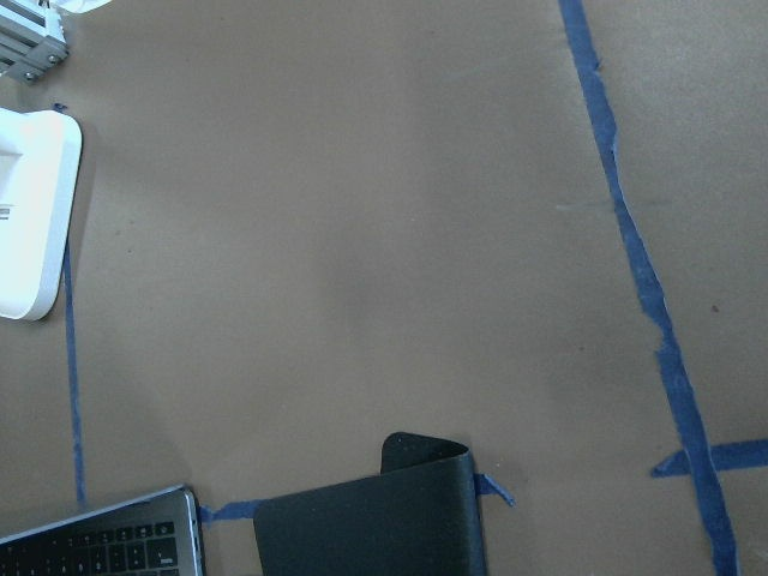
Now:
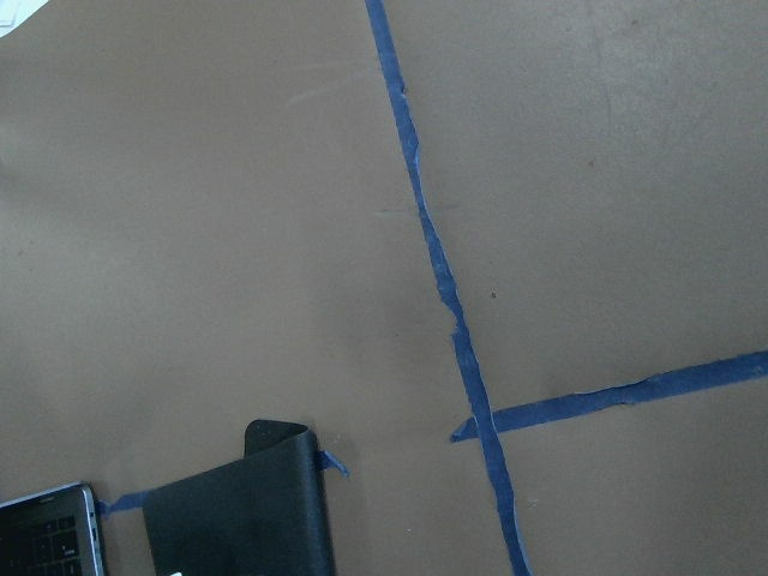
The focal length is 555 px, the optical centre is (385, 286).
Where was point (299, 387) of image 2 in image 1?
[452, 399]
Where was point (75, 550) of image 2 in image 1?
[172, 559]
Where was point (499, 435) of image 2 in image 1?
[719, 473]
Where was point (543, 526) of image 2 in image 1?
out of view
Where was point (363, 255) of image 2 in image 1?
[539, 253]
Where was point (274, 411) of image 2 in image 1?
[419, 424]
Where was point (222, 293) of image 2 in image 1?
[358, 288]
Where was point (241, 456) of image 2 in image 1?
[377, 472]
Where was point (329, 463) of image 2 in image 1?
[490, 489]
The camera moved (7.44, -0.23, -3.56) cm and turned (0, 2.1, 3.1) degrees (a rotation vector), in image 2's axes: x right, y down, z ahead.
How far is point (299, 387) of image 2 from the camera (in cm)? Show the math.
Match in image 1: (452, 399)
Lens distortion: small
With the camera's turn undone = (452, 399) rotated by (0, -2.1, -3.1) degrees = (437, 395)
Shift in x = 437 - 299 = 138 px
Pixels from centre = 437 - 385 = 52 px
Depth = (focal length * move right - pixels from centre * move ahead) / shift = (555 * 7.44 - 52 * (-3.56)) / 138 = (4129.2 - (-185.12)) / 138 = 4314.32 / 138 = 31.3 cm
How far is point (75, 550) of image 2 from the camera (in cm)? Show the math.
Match in image 1: (172, 559)
Lens distortion: small
With the camera's turn undone = (172, 559) rotated by (0, -2.1, -3.1) degrees = (164, 575)
Shift in x = 164 - 75 = 89 px
Pixels from centre = 164 - 385 = -221 px
Depth = (focal length * move right - pixels from centre * move ahead) / shift = (555 * 7.44 - (-221) * (-3.56)) / 89 = (4129.2 - 786.76) / 89 = 3342.44 / 89 = 37.6 cm
